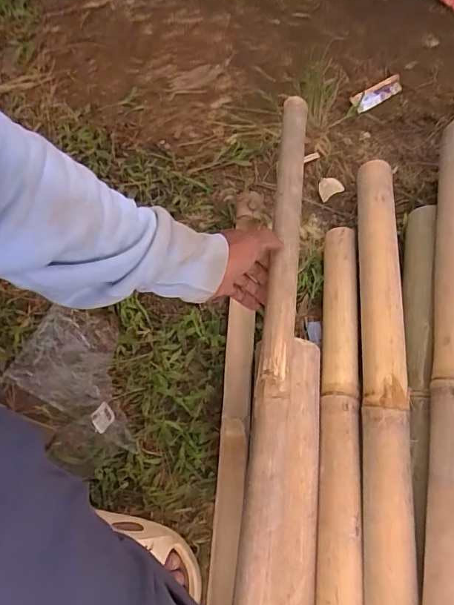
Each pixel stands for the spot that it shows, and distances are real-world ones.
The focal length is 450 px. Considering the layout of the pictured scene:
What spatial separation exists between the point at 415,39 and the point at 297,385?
682 millimetres

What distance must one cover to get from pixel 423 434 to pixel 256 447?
231 mm

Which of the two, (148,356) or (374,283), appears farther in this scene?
(148,356)

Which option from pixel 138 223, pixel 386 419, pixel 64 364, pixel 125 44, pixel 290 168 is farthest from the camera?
pixel 125 44

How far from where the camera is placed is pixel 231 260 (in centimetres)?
45.4

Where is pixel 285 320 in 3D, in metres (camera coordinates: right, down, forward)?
(0.061, 0.020, 0.466)

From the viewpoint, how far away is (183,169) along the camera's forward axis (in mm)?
795

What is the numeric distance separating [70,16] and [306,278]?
0.761 metres

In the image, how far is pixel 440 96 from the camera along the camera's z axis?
0.784 meters

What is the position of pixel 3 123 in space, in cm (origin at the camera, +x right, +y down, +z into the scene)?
(-15.9, -12.7, 33.6)

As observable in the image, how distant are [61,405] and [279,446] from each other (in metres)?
0.353

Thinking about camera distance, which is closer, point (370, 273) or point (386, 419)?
point (386, 419)

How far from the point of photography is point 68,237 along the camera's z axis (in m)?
0.370

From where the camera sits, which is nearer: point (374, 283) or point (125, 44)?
point (374, 283)

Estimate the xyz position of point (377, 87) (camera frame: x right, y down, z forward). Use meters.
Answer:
(0.265, -0.375, 0.809)

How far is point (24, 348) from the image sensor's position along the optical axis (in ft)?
2.168

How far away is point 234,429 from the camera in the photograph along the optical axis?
22.90 inches

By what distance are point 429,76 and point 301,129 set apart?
373 millimetres

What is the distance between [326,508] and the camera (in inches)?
19.07

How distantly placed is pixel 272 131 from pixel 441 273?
387mm

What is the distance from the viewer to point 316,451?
517mm

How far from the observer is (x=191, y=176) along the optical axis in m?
0.791

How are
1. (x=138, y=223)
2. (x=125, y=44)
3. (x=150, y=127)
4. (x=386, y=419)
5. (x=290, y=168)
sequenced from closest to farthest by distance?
(x=138, y=223) < (x=386, y=419) < (x=290, y=168) < (x=150, y=127) < (x=125, y=44)
